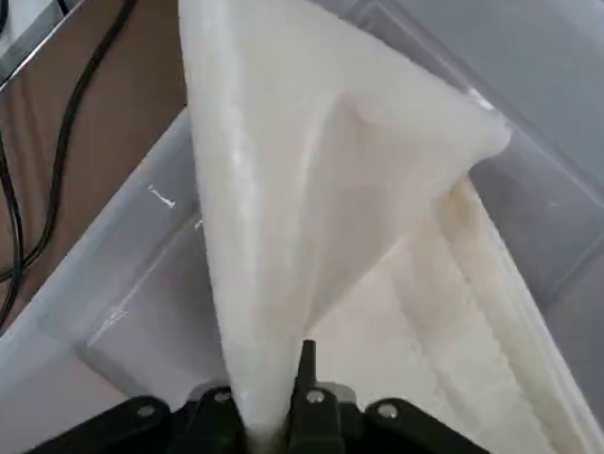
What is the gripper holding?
A piece of soft fabric

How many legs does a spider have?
A spider has eight legs.

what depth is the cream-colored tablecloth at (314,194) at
It's about 5.9 inches away.

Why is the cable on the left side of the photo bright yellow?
The cable on the left isn't yellow; it's black.

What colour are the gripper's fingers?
Black

